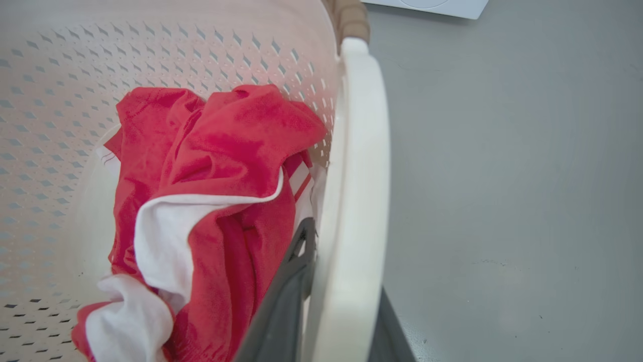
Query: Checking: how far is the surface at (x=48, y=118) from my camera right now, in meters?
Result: I'd say 0.187 m.
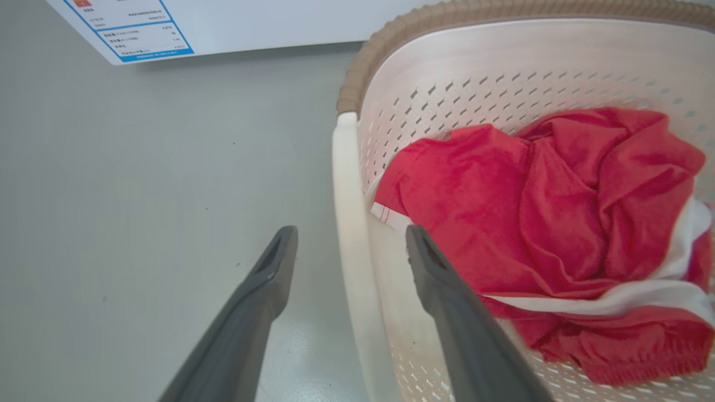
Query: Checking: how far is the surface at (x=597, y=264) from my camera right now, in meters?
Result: I'd say 0.192 m.
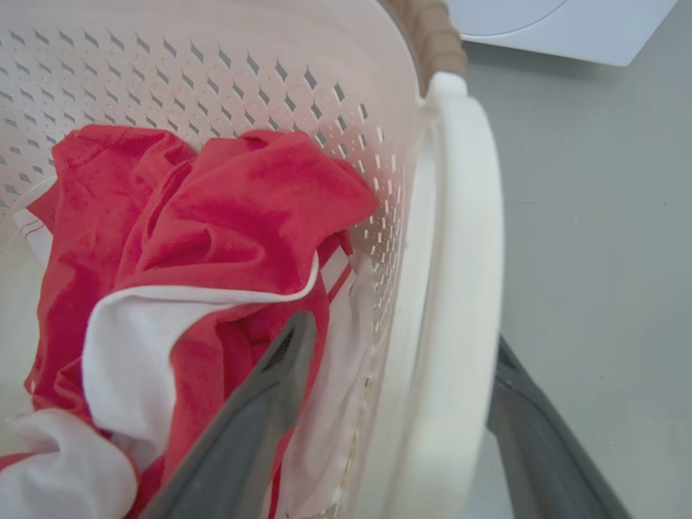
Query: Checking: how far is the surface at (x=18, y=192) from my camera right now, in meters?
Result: I'd say 0.240 m.
